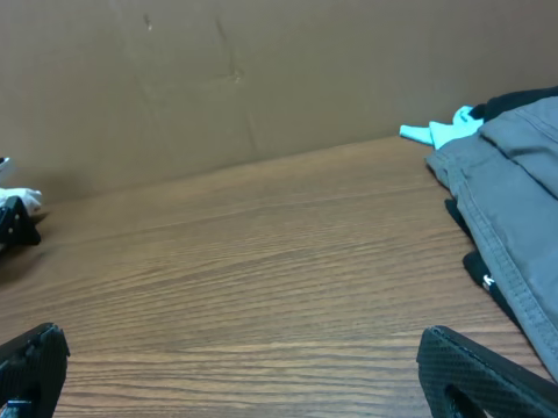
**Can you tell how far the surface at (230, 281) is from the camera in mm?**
391

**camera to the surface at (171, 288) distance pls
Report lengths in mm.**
400

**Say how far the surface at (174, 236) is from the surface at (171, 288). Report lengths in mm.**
107

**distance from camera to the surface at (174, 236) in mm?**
492

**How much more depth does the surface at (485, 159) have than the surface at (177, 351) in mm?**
102

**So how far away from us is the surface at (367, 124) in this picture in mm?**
609

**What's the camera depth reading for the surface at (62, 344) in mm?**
89

